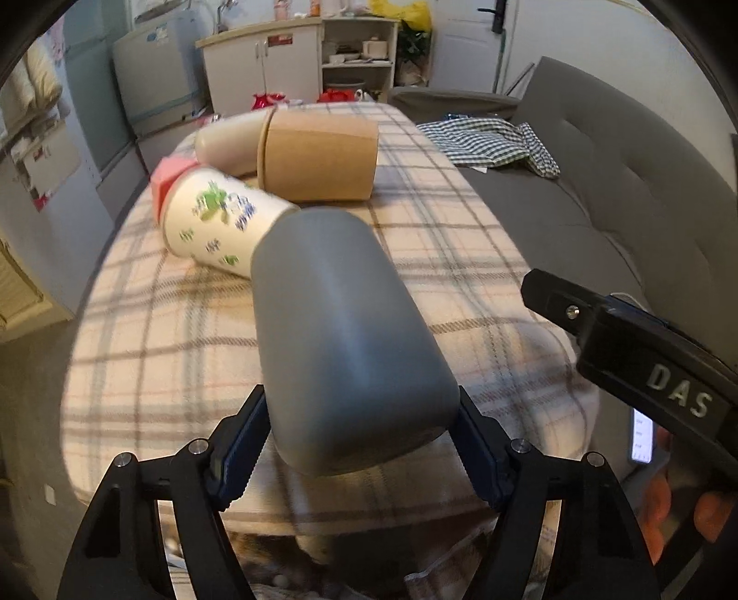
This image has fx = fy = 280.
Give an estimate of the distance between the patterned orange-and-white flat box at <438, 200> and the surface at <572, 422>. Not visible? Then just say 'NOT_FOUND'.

NOT_FOUND

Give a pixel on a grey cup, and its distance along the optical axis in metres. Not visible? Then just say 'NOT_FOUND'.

<342, 337>, 0.083 meters

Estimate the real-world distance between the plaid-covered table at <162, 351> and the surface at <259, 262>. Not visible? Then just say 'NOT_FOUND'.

Around 0.105 meters

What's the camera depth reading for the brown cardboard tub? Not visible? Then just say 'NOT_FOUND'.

Around 0.184 meters

